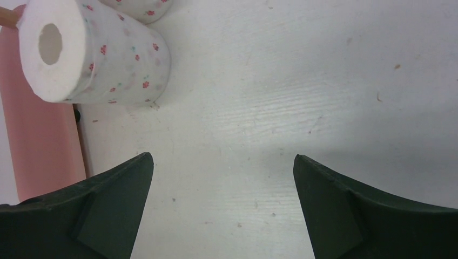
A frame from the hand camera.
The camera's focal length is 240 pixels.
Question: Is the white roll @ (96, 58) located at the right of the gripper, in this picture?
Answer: no

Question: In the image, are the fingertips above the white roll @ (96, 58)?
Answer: no

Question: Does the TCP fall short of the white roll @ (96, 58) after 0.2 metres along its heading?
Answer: no

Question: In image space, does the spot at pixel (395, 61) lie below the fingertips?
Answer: no

